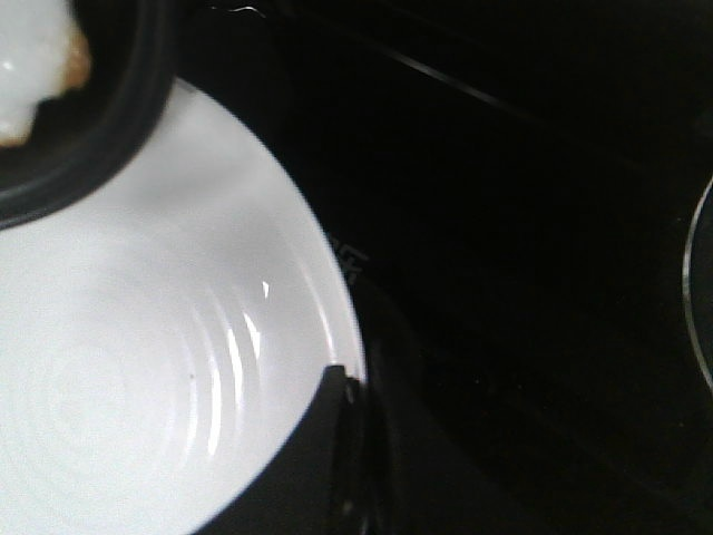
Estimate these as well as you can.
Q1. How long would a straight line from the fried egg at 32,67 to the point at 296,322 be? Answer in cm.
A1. 6.7 cm.

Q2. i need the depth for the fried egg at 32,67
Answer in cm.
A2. 9.3 cm.

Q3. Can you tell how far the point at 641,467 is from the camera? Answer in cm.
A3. 20.6 cm.

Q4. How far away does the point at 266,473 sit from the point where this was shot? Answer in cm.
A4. 7.5 cm.

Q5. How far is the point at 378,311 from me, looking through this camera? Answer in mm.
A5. 231 mm.

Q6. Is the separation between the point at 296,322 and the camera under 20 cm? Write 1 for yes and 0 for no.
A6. 1

